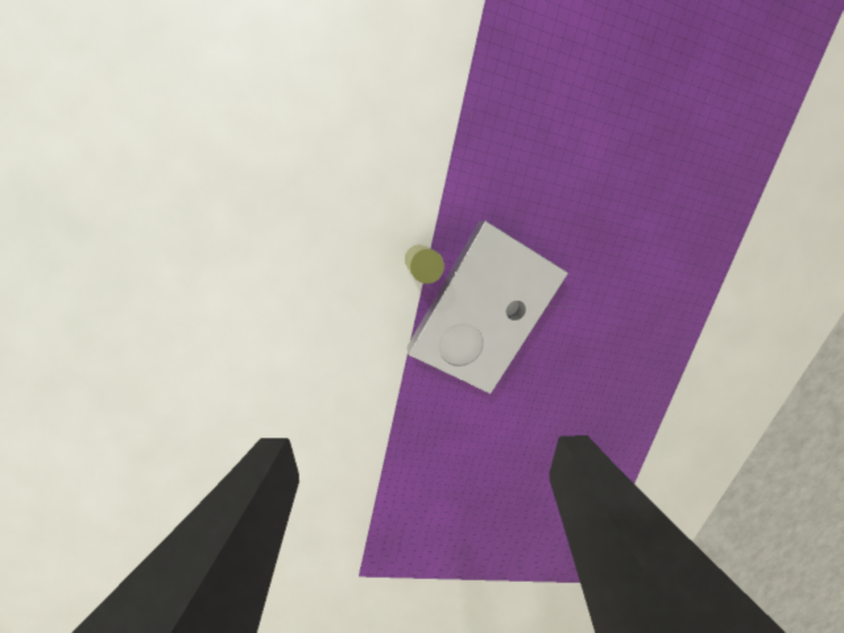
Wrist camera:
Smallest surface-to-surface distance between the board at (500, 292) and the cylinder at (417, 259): 1.6 centimetres
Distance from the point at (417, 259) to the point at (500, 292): 8.2 centimetres
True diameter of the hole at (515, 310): 1.7 centimetres
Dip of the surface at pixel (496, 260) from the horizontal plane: 0°
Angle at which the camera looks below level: 72°
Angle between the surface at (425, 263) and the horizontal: 0°
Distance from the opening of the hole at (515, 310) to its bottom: 1.5 centimetres
